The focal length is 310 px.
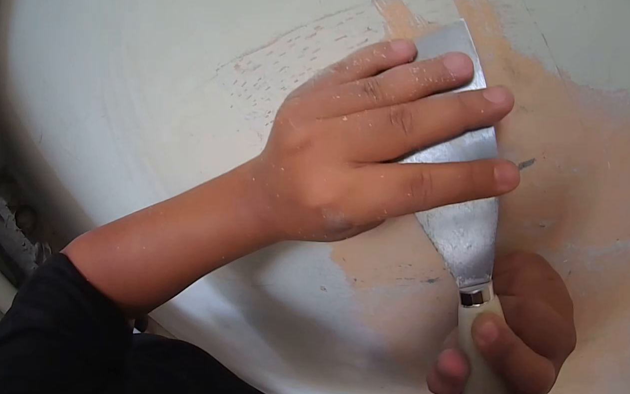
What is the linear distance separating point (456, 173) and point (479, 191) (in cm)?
1.3

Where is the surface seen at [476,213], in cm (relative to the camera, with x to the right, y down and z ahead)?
(7.4, 0.8, 12.7)

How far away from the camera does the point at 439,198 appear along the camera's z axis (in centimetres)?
12.1

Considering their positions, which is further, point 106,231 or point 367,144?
point 106,231

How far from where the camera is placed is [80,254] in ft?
0.65

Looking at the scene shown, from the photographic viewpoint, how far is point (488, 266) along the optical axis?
0.411ft

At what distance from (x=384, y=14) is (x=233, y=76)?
10.7cm

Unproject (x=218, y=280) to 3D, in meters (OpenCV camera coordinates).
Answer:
(-0.147, 0.128, 0.446)

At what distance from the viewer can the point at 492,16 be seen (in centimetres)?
10.8

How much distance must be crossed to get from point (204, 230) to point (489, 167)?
0.17 m

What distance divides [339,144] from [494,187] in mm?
68

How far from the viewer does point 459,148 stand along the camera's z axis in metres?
0.13

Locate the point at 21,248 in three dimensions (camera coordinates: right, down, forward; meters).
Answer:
(-1.295, 0.229, 0.883)

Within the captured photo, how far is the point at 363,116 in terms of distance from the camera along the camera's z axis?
127 mm

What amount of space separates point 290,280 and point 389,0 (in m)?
0.31

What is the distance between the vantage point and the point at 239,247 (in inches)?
7.79

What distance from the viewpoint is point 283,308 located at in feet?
1.39

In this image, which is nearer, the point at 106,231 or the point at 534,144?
the point at 534,144

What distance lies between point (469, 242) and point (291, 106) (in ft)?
0.35

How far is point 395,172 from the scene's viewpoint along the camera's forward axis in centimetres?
12.5
